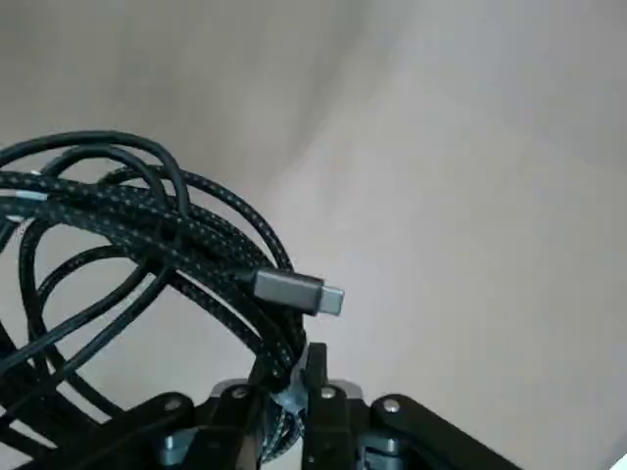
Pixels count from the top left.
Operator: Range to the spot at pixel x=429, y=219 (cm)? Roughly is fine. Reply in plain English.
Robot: Along the camera's viewing axis, the spot at pixel x=429, y=219 is 35 cm out.
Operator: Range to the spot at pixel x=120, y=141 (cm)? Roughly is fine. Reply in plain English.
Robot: Along the camera's viewing axis, the spot at pixel x=120, y=141 is 15 cm out.
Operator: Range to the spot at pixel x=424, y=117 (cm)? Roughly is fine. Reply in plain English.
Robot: Along the camera's viewing axis, the spot at pixel x=424, y=117 is 32 cm out.
